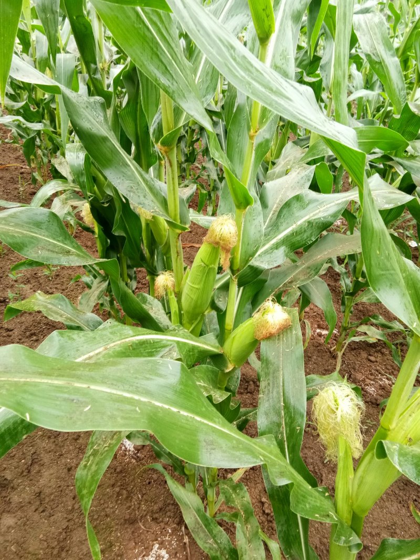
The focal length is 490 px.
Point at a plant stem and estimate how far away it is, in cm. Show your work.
Position in the image: (238, 211)
Edges: (224, 339), (267, 41)
Size in pixels = sqrt((267 - 224)^2 + (339 - 41)^2) = 301 px
Actual size: about 51.5 cm
Depth = focal length * actual size / size in pixels = 490 * 51.5 / 301 = 83.8 cm
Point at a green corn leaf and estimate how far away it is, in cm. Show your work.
Position in the image: (127, 344)
Edges: (40, 344), (218, 346)
Size in pixels = sqrt((218 - 40)^2 + (346 - 344)^2) = 178 px
Actual size: about 29.1 cm
Depth = focal length * actual size / size in pixels = 490 * 29.1 / 178 = 80.1 cm
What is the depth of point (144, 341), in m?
0.817
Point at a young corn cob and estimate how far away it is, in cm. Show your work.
Position in the image: (208, 269)
Edges: (185, 327), (229, 217)
Size in pixels = sqrt((229 - 185)^2 + (327 - 217)^2) = 118 px
Actual size: about 21.7 cm
Depth = focal length * actual size / size in pixels = 490 * 21.7 / 118 = 90.1 cm
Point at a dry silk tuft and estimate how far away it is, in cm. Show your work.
Position in the image: (338, 418)
Edges: (334, 383), (336, 460)
Size in pixels = sqrt((336 - 334)^2 + (460 - 383)^2) = 77 px
Actual size: about 12.0 cm
Depth = focal length * actual size / size in pixels = 490 * 12.0 / 77 = 76.4 cm
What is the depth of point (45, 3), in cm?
101.1
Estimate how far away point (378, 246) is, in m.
0.697
